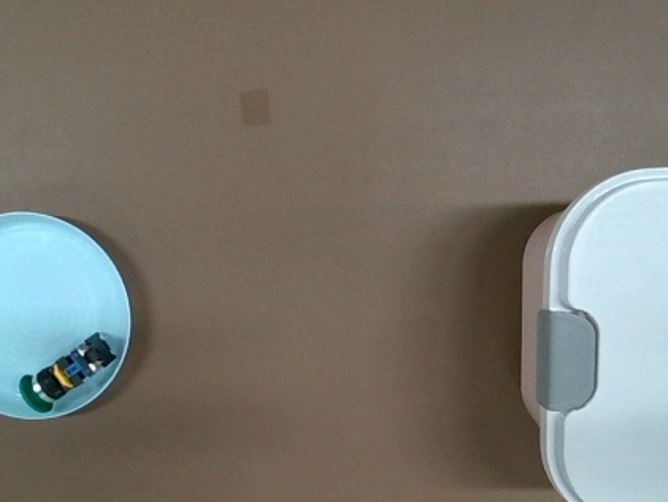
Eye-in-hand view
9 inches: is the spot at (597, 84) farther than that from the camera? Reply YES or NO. YES.
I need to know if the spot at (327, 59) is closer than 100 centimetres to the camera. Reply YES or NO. YES.
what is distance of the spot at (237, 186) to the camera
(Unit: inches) Around 21.3 inches.
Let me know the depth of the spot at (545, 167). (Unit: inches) Around 21.5 inches.
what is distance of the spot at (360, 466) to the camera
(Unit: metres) Around 0.555 metres.
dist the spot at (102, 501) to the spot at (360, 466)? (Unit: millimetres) Around 246 millimetres.
